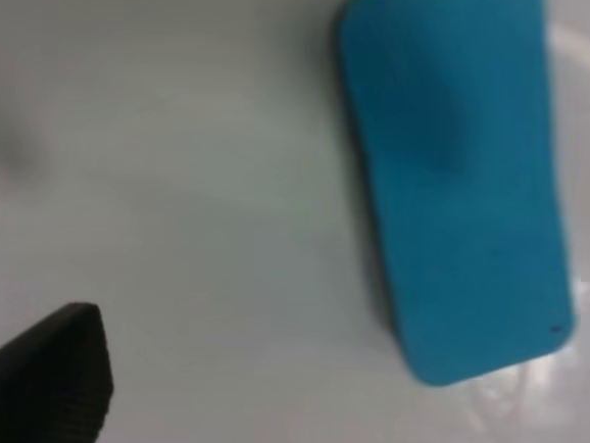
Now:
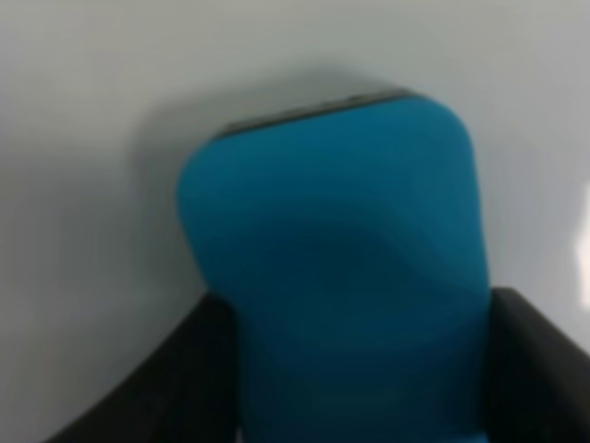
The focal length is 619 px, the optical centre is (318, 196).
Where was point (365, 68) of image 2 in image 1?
out of view
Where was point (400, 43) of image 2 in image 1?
out of view
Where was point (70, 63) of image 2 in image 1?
out of view
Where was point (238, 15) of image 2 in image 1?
out of view
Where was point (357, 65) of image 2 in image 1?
out of view
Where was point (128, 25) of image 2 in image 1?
out of view
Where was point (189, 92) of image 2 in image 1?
out of view
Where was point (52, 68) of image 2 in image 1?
out of view
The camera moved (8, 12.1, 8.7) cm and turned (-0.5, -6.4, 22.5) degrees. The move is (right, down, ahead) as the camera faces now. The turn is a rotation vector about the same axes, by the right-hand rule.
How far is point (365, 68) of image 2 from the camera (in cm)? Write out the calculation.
Match in image 1: out of view, so can't triangulate
Depth ≈ 11.2 cm
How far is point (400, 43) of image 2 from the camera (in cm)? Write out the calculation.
Match in image 1: out of view, so can't triangulate
Depth ≈ 11.2 cm
